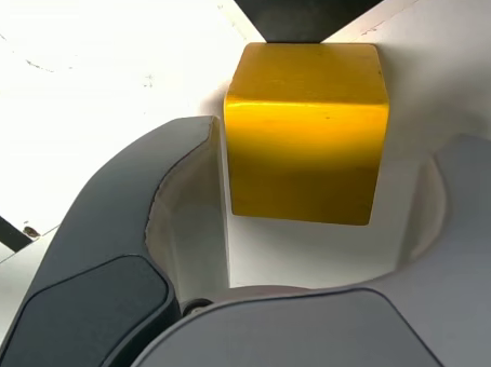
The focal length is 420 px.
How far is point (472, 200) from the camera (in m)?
0.07
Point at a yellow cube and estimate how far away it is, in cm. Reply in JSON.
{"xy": [305, 104], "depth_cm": 10.1}
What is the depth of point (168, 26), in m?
0.14
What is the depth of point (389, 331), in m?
0.06
